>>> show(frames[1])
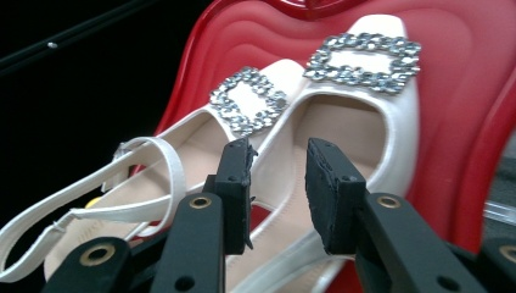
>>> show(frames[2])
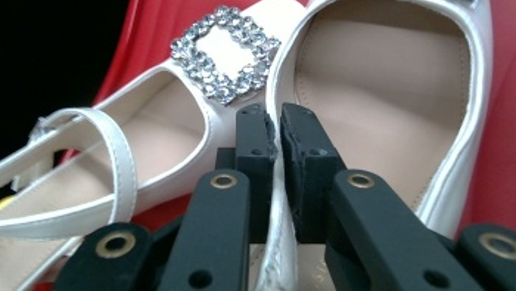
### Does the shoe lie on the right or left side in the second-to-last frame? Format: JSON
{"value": "right"}

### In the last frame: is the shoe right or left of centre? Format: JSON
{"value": "left"}

